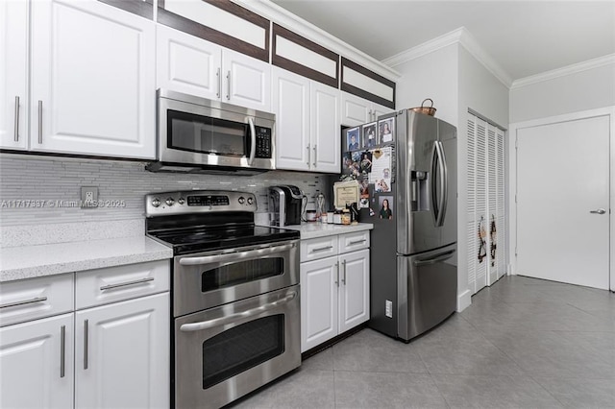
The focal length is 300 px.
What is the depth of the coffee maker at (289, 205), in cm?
247.5
